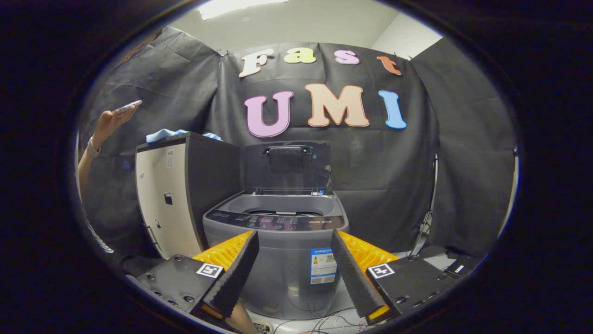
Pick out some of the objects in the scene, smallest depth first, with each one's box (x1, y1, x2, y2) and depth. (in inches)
- colorful letter decoration: [379, 90, 407, 129], 26.7 in
- colorful letter decoration: [305, 84, 370, 127], 27.3 in
- black curtain: [206, 43, 436, 252], 28.3 in
- colorful letter decoration: [245, 91, 294, 137], 31.0 in

